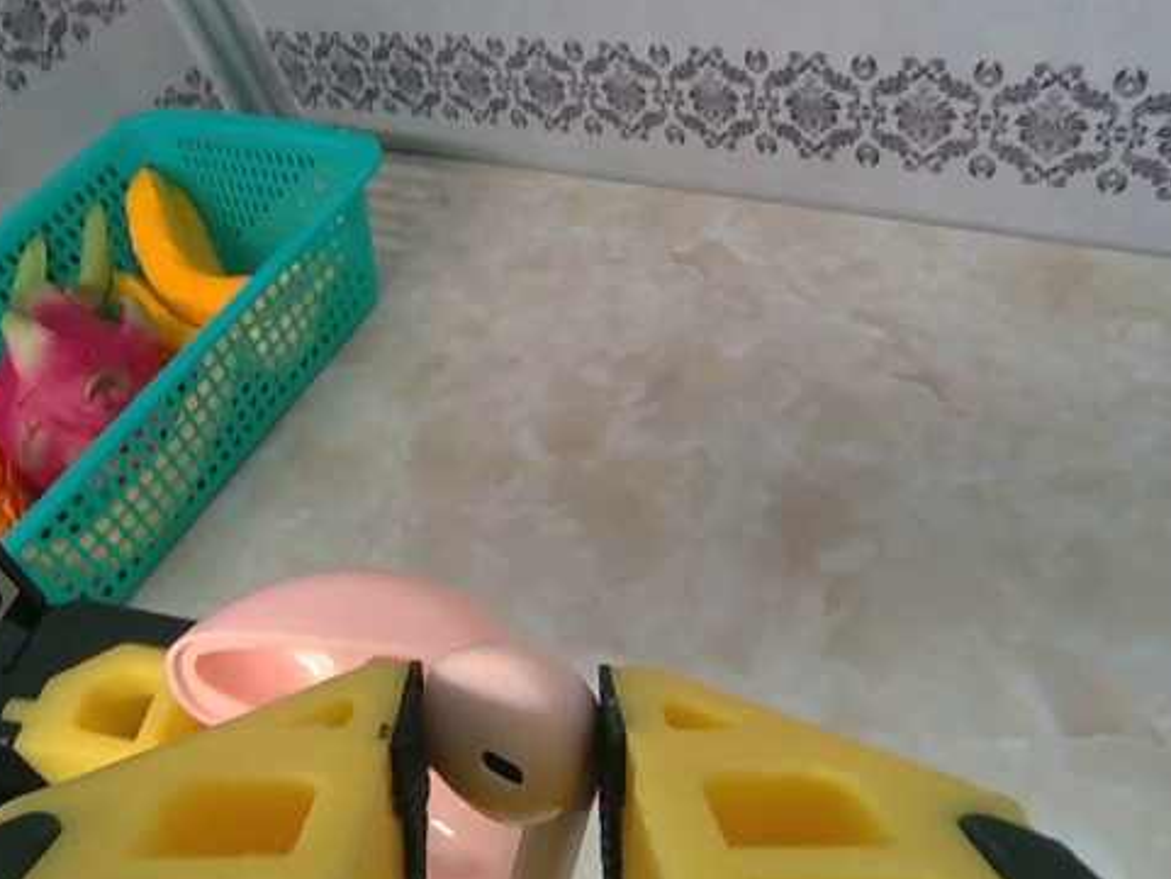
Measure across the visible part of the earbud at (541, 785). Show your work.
Real span ≈ 1.4 cm
Opposite edges: (449, 785), (595, 785)
Span in the image = 595 - 449 = 146 px
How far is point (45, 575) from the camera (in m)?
0.457
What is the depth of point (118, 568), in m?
0.506
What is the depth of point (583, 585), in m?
0.450
